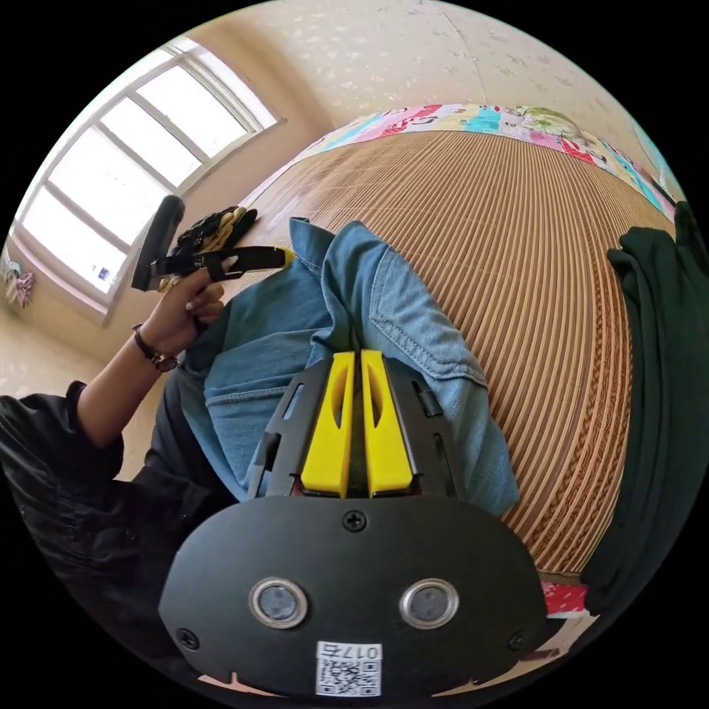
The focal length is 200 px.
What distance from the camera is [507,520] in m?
0.090

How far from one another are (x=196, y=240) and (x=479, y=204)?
61.0 cm

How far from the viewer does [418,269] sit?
19.4cm

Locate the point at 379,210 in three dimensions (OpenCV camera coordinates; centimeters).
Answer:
(3.9, -22.6, 25.8)

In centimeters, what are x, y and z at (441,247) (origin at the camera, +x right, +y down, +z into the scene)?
(9.5, -12.3, 19.2)

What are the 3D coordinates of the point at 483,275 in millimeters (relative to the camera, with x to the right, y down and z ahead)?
(123, -82, 163)

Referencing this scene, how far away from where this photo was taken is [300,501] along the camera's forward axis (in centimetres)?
4.8

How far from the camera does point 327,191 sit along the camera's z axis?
0.362m

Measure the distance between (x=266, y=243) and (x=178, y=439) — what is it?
1.394 feet

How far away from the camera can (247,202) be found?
0.643 m

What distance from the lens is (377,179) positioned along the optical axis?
303 millimetres

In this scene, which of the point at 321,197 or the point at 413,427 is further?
the point at 321,197

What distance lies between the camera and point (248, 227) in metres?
0.489

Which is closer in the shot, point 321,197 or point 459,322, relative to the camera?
point 459,322

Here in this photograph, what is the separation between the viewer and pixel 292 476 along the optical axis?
0.060 m

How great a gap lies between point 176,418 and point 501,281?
52.4cm

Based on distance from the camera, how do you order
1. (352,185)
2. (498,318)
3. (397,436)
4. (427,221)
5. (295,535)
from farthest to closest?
1. (352,185)
2. (427,221)
3. (498,318)
4. (397,436)
5. (295,535)

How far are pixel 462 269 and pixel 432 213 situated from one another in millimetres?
113

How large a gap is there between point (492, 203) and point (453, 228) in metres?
0.084

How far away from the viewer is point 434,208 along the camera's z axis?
0.218 meters

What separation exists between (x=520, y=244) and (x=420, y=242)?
0.114 m

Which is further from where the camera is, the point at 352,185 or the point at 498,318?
the point at 352,185

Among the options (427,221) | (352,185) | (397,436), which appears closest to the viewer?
(397,436)
